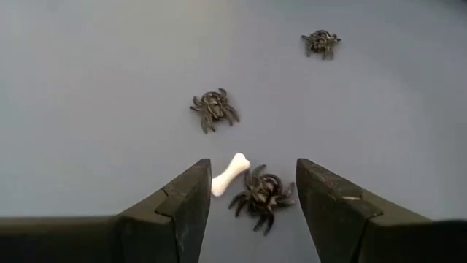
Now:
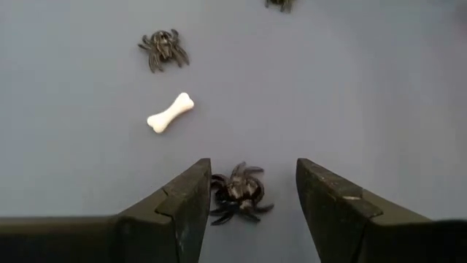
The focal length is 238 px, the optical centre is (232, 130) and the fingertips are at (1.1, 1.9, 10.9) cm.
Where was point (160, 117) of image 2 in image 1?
[218, 180]
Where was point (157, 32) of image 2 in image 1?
[207, 93]
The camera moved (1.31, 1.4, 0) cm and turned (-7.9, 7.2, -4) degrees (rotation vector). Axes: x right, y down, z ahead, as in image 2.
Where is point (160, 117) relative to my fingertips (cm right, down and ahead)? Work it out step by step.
Same point in image 1: (218, 180)
Lens distortion: small
With the camera's turn undone = (218, 180) rotated by (7.9, -7.2, 4) degrees = (186, 145)
Shift in y = 145 - 117 = 28 px
Pixels from centre = 145 - 130 = 15 px
Depth = (focal length * move down - pixels from centre * move ahead) / shift = (238 * 1.4 - 15 * 0) / 28 = (333.2 - 0) / 28 = 333.2 / 28 = 11.9 cm
Right of the camera = (x - centre x) * depth / focal length = (160 - 232) * 11.9 / 238 = -3.6 cm
Down from the camera = (y - centre y) * depth / focal length = (117 - 130) * 11.9 / 238 = -0.7 cm
From the fingertips = (right, down, depth) - fingertips = (-3.6, -0.7, 11.9) - (1.1, 1.9, 10.9) = (-4.7, -2.6, 1.0) cm
Would closing now pinch that exact spot? no
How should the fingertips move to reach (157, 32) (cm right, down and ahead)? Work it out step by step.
Same point in image 1: (207, 93)
Lens distortion: small
With the camera's turn undone = (207, 93) rotated by (7.9, -7.2, 4) degrees = (179, 54)
Shift in x = 179 - 157 = 22 px
Pixels from centre = 179 - 232 = -53 px
Depth = (focal length * move right - pixels from centre * move ahead) / shift = (238 * 1.31 - (-53) * 0) / 22 = (311.78 - 0) / 22 = 311.78 / 22 = 14.2 cm
Right of the camera = (x - centre x) * depth / focal length = (157 - 232) * 14.2 / 238 = -4.5 cm
Down from the camera = (y - centre y) * depth / focal length = (32 - 130) * 14.2 / 238 = -5.8 cm
From the fingertips = (right, down, depth) - fingertips = (-4.5, -5.8, 14.2) - (1.1, 1.9, 10.9) = (-5.6, -7.7, 3.3) cm
Would closing now pinch that exact spot? no
